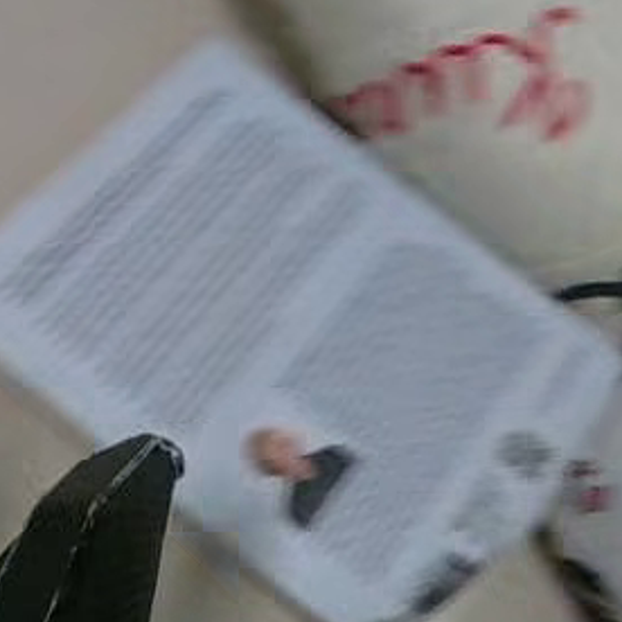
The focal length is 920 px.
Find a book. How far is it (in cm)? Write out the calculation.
Pixel: (226, 285)
Endpoints: (62, 172), (525, 535)
Size in pixels = √((525 − 62)² + (535 − 172)²) = 588 px
Real size ≈ 19.9 cm
Distance = focal length × real size ÷ size in pixels = 920 × 19.9 ÷ 588 = 31.1 cm
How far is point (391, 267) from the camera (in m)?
0.33
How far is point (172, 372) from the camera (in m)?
0.30
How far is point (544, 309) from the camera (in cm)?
34.2
